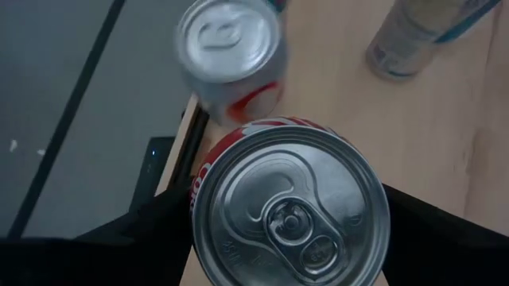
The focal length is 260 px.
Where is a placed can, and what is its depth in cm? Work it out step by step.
Location: (231, 42)
Opposite edges: (180, 62), (286, 62)
Size in pixels = 286 - 180 = 106 px
True size ≈ 5.6 cm
Depth = focal length · true size / size in pixels = 260 · 5.6 / 106 = 13.7 cm
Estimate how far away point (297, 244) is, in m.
0.064
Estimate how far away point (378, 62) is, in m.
0.233
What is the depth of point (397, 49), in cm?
20.5
